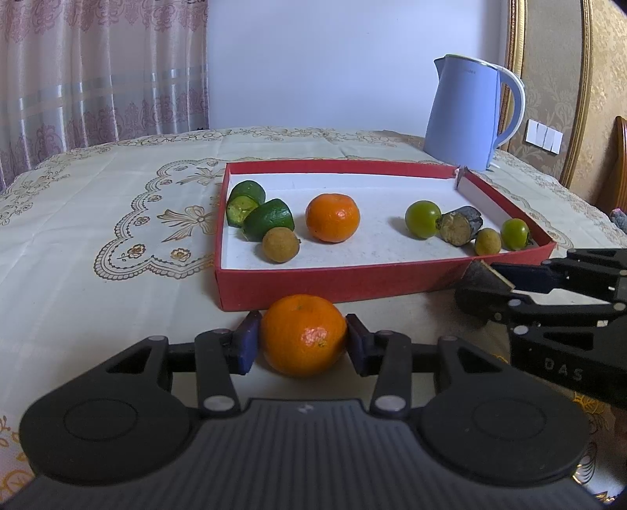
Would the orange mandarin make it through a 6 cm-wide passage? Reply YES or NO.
YES
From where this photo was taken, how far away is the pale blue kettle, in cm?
about 45.9 cm
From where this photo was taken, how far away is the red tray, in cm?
about 17.0 cm
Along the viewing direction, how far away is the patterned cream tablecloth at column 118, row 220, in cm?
about 25.9 cm
